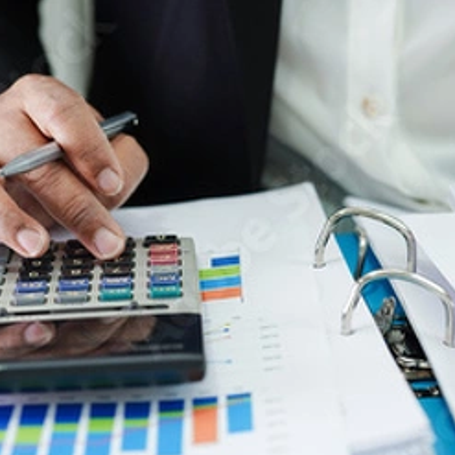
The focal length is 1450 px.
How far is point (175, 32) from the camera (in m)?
0.806
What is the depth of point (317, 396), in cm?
54.5
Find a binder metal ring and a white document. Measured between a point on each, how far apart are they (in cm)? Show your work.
Binder metal ring: pixel (406, 279), depth: about 57.7 cm
White document: pixel (80, 441), depth: about 52.3 cm
Difference across the image: about 13.5 cm
Depth difference = 57.7 - 52.3 = 5.4 cm
Distance = sqrt(difference across the image^2 + depth difference^2) = sqrt(13.5^2 + 5.4^2) = 14.5 cm
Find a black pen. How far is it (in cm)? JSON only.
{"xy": [56, 148], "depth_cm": 66.7}
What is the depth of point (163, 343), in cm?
54.7
